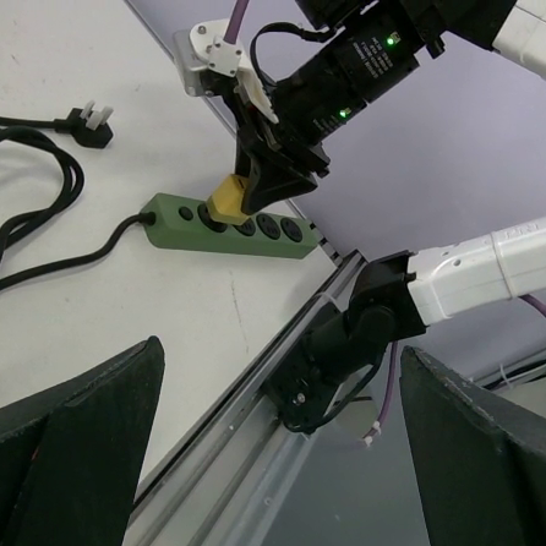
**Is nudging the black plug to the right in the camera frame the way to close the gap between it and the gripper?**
Yes.

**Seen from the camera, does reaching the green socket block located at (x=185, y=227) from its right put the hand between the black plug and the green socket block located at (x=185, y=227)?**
No.

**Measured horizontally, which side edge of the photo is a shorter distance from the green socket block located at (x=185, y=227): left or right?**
Left.

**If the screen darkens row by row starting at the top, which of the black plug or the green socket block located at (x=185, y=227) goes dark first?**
The black plug.

